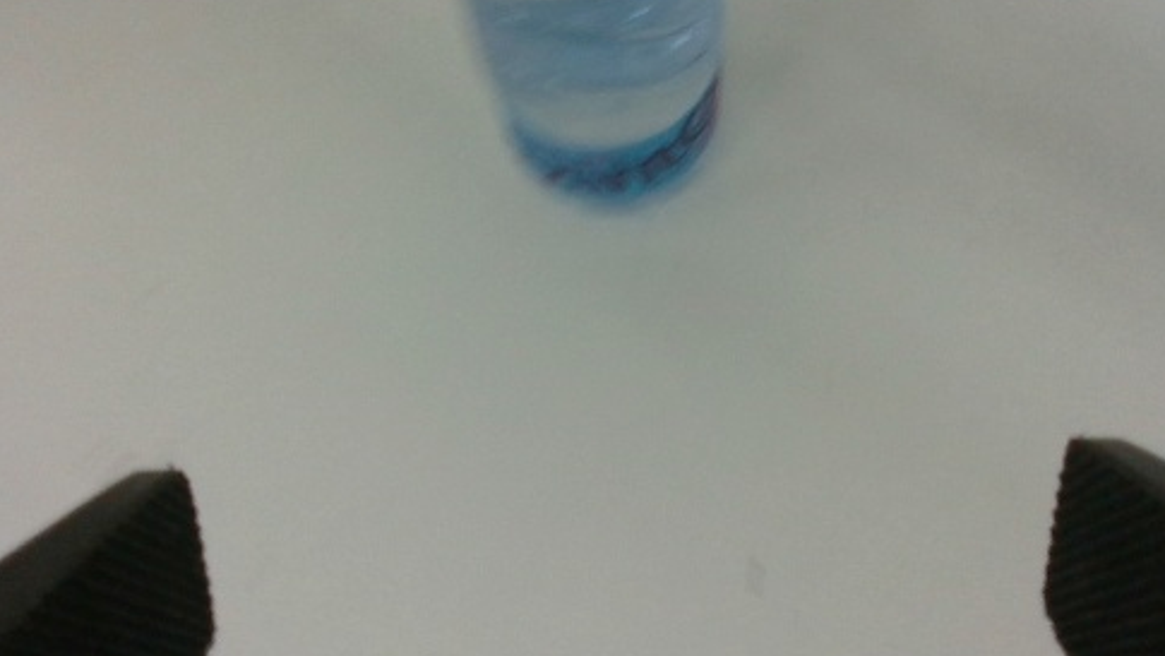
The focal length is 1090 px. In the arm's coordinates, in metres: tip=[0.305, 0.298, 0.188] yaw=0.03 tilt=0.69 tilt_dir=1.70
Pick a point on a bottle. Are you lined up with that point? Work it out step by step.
Bottle: pixel (604, 61)
Going straight down, the gripper lands at: (670, 624)
Error right in the picture ≈ -0.013 m
Error up in the picture ≈ 0.128 m
Picture right, in the arm's axes = (cos(yaw), sin(yaw)) = (cos(0.03), sin(0.03)) = (1.000, 0.030)
Picture up, in the arm's axes = (-sin(yaw), cos(yaw)) = (-0.030, 1.000)
Move = error right × picture right + error up × picture up = -0.013 × (1.000, 0.030) + 0.128 × (-0.030, 1.000) = (-0.017, 0.128) m
New position = tip + move = (0.305, 0.298) + (-0.017, 0.128) = (0.288, 0.426) m
Length of the move = √((-0.017)² + 0.128²) = 0.129 m
Lined up (within 0.02 m)? 0.129 ≥ 0.02, so no
